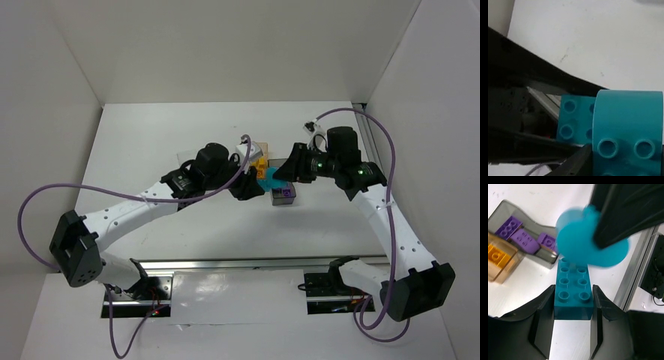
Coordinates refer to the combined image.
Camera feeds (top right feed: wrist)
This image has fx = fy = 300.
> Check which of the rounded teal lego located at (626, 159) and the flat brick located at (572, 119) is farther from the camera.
The flat brick
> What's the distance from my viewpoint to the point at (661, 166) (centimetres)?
12.1 cm
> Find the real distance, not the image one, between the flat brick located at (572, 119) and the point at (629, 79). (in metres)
0.298 m
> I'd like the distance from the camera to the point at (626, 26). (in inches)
19.1 in
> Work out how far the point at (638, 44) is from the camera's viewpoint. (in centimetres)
46.1 cm
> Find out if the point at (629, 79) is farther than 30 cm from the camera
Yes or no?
Yes
